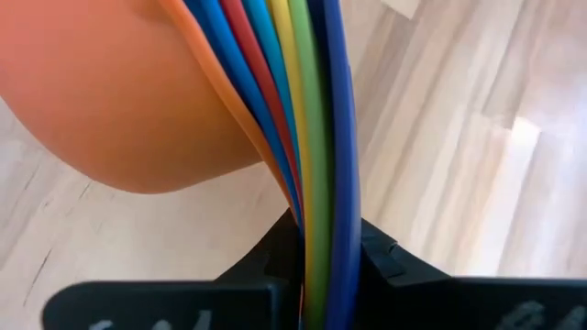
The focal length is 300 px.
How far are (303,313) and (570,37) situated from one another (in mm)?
285

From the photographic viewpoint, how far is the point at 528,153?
0.666 feet

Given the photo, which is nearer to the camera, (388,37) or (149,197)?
(149,197)

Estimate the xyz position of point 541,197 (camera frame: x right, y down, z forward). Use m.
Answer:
(0.174, 0.021, 0.203)

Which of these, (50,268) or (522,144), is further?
(522,144)

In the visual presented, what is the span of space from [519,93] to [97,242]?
0.902 ft

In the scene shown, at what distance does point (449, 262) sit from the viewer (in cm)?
18.4

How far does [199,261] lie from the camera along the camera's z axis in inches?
5.97

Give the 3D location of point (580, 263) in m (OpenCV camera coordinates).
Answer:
(0.204, 0.067, 0.207)

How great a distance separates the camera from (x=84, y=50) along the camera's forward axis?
0.06 metres

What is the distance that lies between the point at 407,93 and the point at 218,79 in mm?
154

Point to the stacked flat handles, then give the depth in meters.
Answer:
(316, 184), 0.063 meters

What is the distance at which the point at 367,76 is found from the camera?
0.18m

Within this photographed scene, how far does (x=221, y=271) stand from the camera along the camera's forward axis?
154 mm

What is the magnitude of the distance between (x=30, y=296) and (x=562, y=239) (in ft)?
1.04

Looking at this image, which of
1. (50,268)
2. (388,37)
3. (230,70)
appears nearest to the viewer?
(230,70)

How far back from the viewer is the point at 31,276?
135 millimetres

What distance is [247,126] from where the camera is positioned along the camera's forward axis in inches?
2.57
